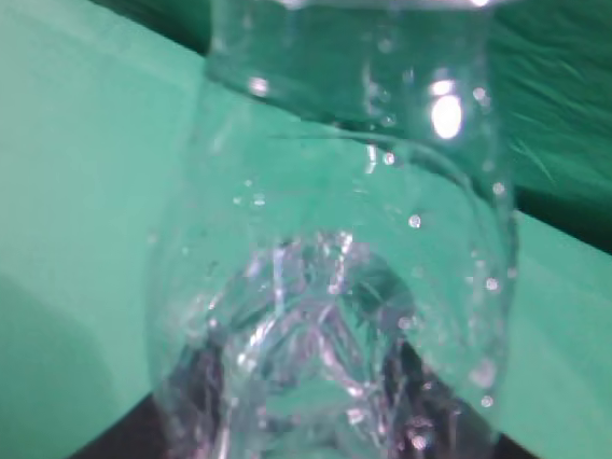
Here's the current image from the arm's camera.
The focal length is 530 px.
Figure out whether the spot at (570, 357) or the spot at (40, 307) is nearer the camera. spot at (40, 307)
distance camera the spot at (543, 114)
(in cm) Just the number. 41.2
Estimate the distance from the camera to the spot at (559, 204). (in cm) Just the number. 45.2
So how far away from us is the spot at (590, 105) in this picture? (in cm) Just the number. 39.1
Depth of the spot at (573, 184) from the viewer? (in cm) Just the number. 43.6
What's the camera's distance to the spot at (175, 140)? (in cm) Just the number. 42.1
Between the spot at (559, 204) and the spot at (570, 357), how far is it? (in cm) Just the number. 13.2
